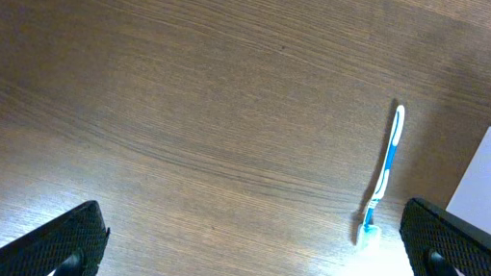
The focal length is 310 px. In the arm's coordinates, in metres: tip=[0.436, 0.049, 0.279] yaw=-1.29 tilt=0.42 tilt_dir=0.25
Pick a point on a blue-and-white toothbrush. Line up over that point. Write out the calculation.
Blue-and-white toothbrush: pixel (368, 241)
Spot straight below the gripper: (252, 125)
Offset right in the picture ≈ 0.146 m
Offset up in the picture ≈ -0.147 m
Picture right, in the arm's axes = (cos(yaw), sin(yaw)) = (cos(-1.29), sin(-1.29)) = (0.277, -0.961)
Picture up, in the arm's axes = (-sin(yaw), cos(yaw)) = (0.961, 0.277)
Move = offset right × picture right + offset up × picture up = 0.146 × (0.277, -0.961) + (-0.147) × (0.961, 0.277) = (-0.101, -0.181) m
Goal = tip + move = (0.436, 0.049) + (-0.101, -0.181) = (0.335, -0.132) m
Length of the move = √((-0.101)² + (-0.181)²) = 0.207 m
Lined up already (within 0.02 m)? 0.207 ≥ 0.02, so no
